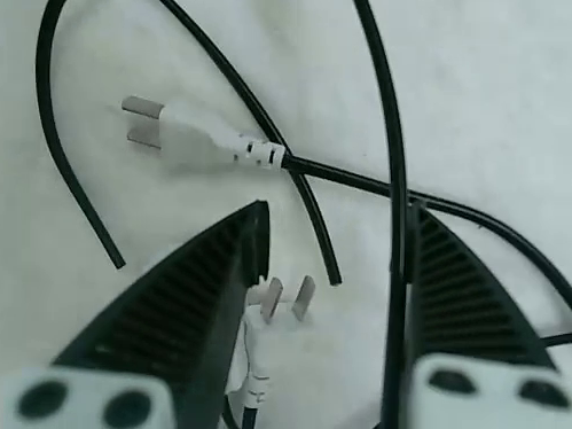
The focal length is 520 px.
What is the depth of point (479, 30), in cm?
15.4
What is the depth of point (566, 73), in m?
0.15
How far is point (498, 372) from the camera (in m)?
0.08
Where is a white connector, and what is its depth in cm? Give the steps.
Pixel: (194, 139)
Edges: (189, 167), (210, 113)
Size in the image = √((210 − 189)² + (167 − 113)²) = 58 px
Physical size ≈ 2.1 cm
Depth = focal length × physical size / size in the image = 520 × 2.1 / 58 = 18.8 cm
